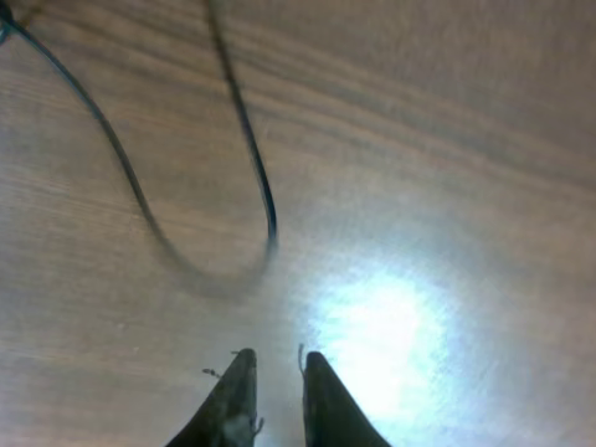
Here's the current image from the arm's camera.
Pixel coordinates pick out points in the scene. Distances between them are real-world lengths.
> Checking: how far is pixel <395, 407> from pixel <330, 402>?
About 0.250m apart.
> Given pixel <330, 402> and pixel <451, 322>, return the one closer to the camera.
pixel <330, 402>
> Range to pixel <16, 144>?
0.190m or so.
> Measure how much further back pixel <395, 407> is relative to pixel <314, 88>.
Pixel <395, 407> sits 0.084m further back.
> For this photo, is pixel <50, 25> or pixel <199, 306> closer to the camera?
That's pixel <50, 25>.
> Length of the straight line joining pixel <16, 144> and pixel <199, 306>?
0.126m or so.
